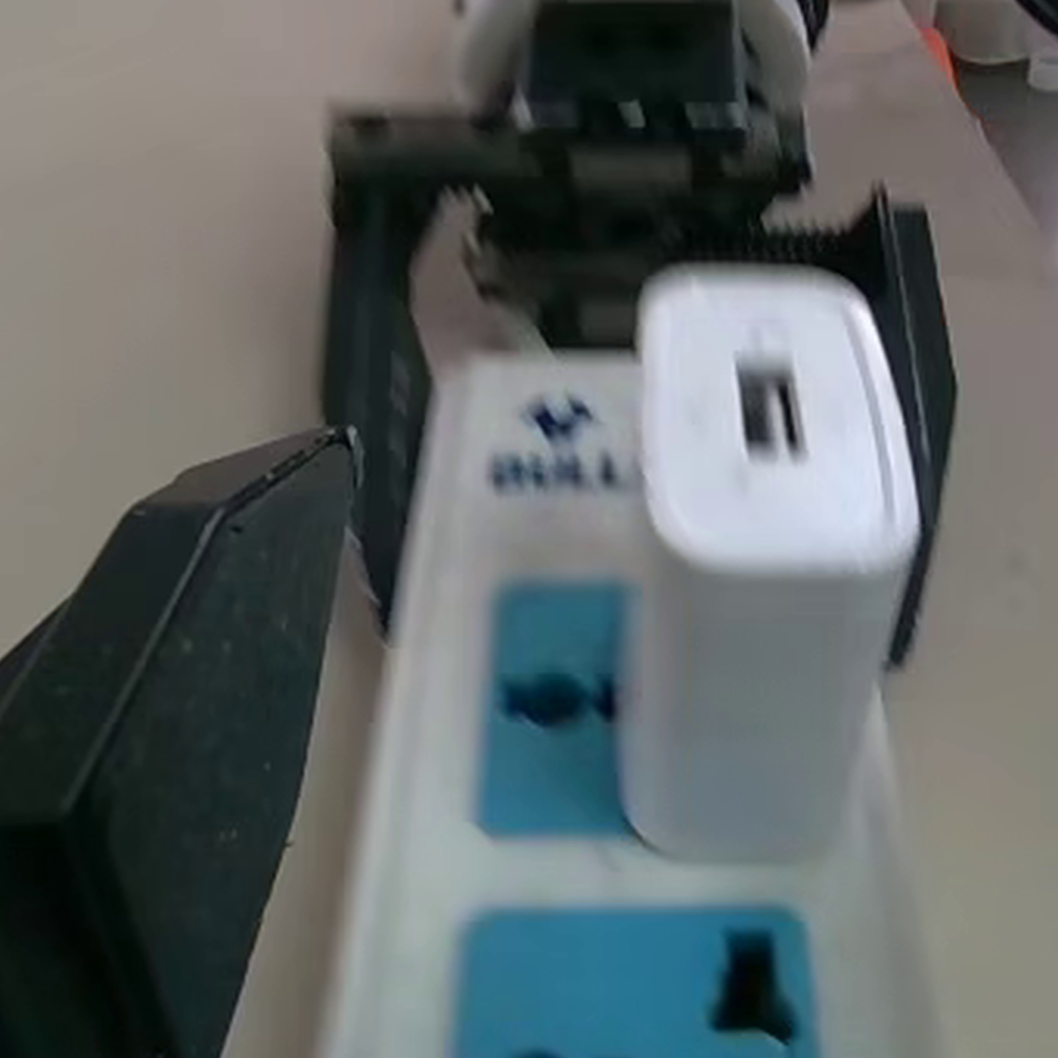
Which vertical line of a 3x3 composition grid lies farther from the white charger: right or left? left
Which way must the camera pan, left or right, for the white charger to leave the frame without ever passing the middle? left
